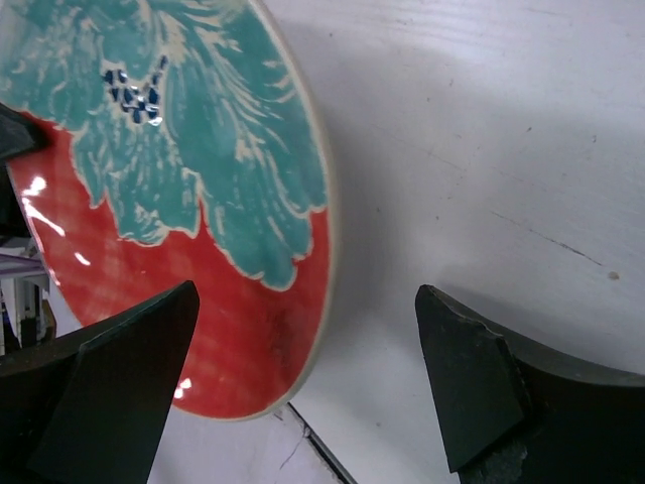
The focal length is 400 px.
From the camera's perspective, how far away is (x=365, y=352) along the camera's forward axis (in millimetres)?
188

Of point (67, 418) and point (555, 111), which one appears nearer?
point (67, 418)

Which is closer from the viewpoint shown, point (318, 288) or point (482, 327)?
point (482, 327)

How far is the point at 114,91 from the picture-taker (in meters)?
0.175

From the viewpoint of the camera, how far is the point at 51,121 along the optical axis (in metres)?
0.200

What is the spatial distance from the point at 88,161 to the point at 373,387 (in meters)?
0.183

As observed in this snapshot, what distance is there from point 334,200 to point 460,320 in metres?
0.049

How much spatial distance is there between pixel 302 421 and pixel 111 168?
0.172 metres

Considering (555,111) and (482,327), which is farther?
(555,111)

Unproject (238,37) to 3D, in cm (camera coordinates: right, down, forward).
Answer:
(-2.7, -6.7, 12.5)

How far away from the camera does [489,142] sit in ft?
0.448

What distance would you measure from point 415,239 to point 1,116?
0.710 feet

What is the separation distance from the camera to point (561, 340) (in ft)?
0.414

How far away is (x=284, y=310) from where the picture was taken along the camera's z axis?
0.494 feet

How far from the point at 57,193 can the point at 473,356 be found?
0.230m

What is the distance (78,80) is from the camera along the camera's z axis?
0.183 metres

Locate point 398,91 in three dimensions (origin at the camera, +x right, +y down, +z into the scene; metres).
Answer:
(0.031, -0.064, 0.160)

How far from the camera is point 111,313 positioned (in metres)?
0.215

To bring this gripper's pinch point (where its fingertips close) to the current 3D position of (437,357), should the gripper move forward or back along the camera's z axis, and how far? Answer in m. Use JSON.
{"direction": "back", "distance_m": 0.026}

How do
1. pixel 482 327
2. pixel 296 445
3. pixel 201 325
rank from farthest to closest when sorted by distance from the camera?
pixel 296 445
pixel 201 325
pixel 482 327

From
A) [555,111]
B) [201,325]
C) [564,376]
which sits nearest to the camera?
[564,376]

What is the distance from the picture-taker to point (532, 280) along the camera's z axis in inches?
5.15

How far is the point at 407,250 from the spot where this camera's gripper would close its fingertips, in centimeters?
4.7

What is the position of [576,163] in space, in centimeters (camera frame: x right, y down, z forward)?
(7.7, -2.6, 11.8)

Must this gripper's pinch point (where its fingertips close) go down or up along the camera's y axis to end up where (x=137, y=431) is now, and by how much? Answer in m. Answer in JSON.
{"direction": "down", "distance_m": 0.032}

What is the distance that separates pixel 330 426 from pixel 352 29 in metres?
0.196

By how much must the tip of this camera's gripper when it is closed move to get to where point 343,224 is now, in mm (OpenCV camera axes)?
(16, -28, 40)
